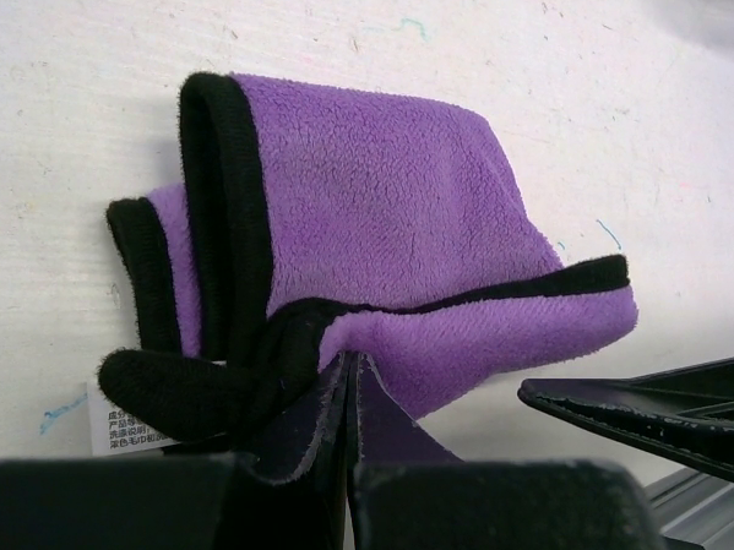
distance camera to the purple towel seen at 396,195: 154mm
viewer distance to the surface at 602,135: 273mm
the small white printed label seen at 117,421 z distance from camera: 126mm
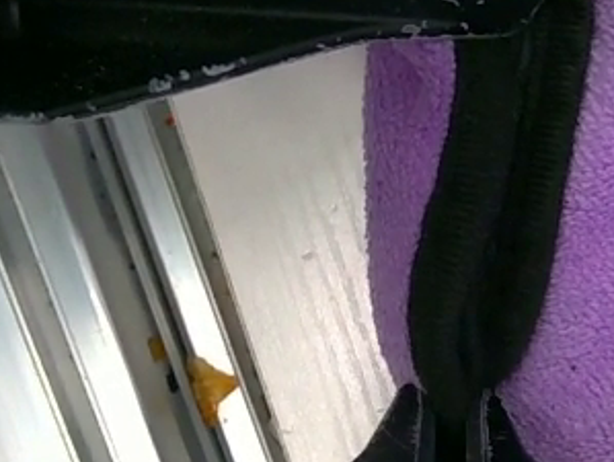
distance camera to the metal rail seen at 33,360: 180mm
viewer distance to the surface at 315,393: 163mm
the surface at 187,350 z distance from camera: 178mm
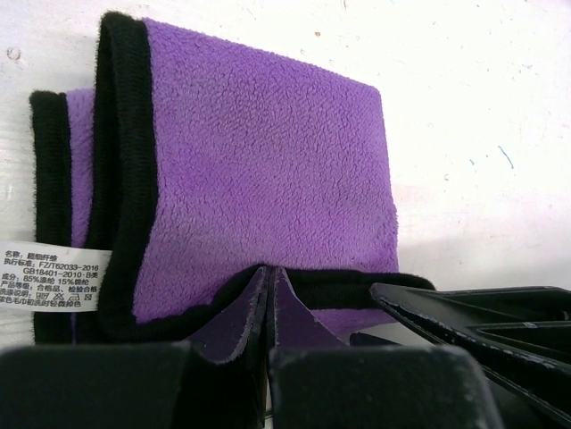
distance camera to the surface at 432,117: 223mm
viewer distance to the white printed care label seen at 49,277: 106mm
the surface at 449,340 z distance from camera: 114mm
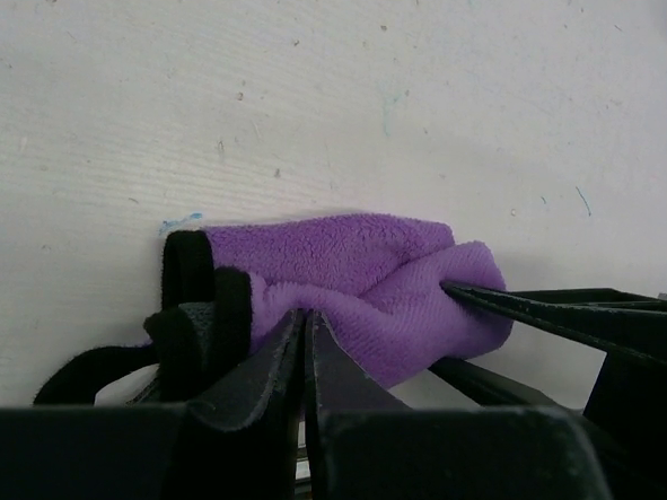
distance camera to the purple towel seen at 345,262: 166mm
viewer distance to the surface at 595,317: 142mm
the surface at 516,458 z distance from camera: 32mm
